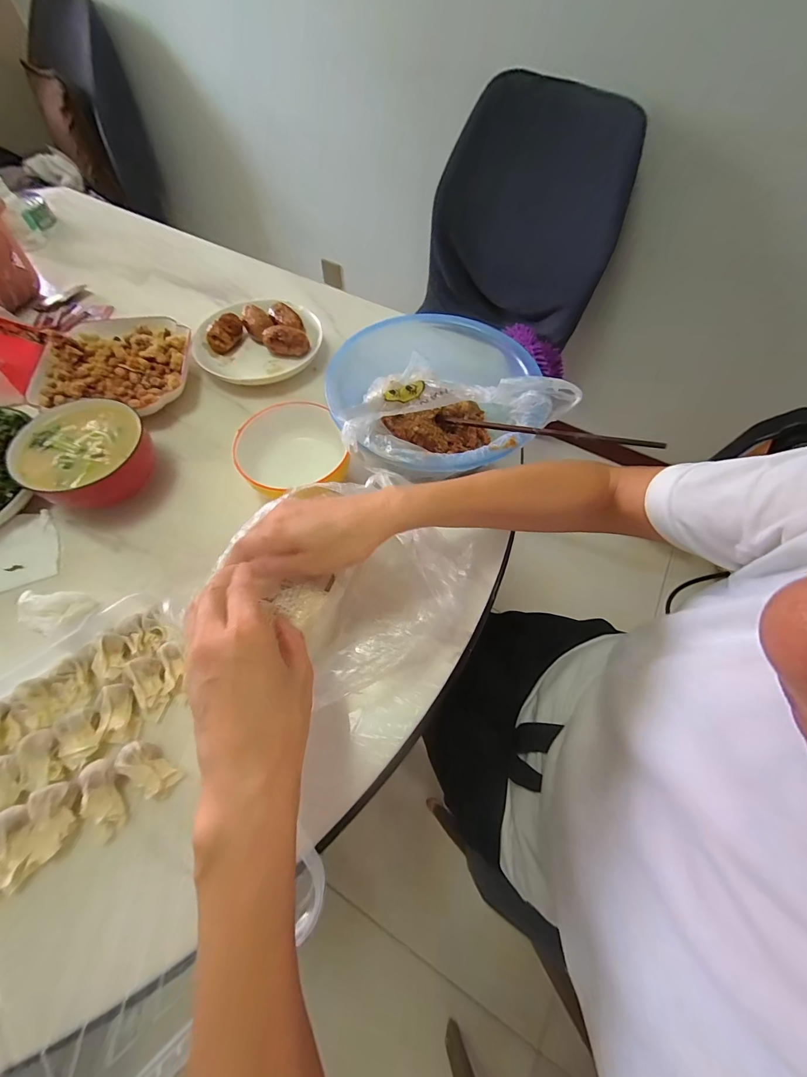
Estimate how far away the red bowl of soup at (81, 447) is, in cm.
43.4
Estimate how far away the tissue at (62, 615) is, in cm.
36.8
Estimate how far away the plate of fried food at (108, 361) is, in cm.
52.3
